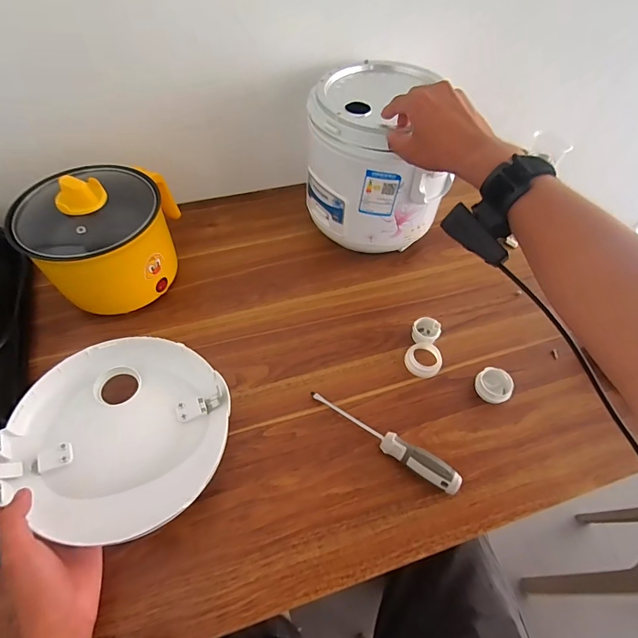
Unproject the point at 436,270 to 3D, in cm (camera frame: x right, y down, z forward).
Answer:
(18.2, -7.4, 59.7)

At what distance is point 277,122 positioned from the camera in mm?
726

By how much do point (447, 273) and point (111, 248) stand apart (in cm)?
46.5

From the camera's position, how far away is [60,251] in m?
0.521

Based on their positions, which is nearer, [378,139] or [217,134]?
[378,139]

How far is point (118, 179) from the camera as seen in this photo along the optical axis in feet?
1.649

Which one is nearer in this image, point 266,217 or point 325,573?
point 325,573

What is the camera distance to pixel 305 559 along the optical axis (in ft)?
1.226

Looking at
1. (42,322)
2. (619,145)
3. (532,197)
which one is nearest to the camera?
(532,197)

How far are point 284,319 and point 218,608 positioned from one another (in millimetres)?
324

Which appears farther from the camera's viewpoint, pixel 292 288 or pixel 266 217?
pixel 266 217

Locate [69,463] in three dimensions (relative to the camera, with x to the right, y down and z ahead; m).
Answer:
(-0.243, 0.141, 0.378)

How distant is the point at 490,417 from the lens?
18.18 inches

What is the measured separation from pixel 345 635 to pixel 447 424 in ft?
2.547

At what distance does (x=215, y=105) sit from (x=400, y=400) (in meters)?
0.610

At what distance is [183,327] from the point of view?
525 mm

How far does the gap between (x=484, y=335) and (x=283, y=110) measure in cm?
54.0

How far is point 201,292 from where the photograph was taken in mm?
564

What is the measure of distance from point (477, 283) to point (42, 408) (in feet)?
1.874

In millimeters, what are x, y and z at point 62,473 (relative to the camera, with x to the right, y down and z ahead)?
(-246, 148, 373)

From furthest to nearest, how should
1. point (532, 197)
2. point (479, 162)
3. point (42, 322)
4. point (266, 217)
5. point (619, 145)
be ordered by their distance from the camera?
point (619, 145)
point (266, 217)
point (42, 322)
point (479, 162)
point (532, 197)

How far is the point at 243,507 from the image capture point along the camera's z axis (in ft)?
1.305

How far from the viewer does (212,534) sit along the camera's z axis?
38.4cm
